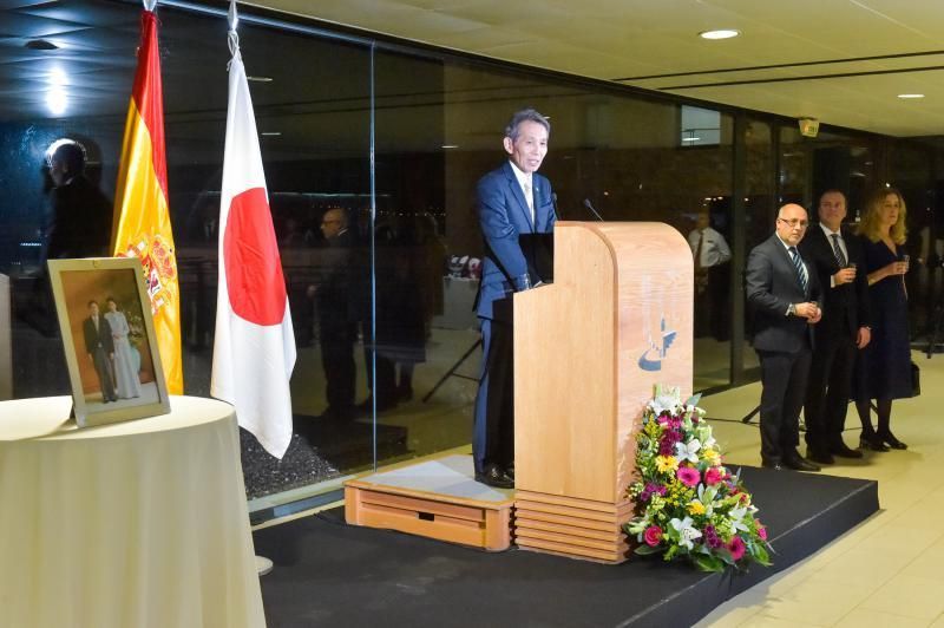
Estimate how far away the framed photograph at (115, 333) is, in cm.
245.3
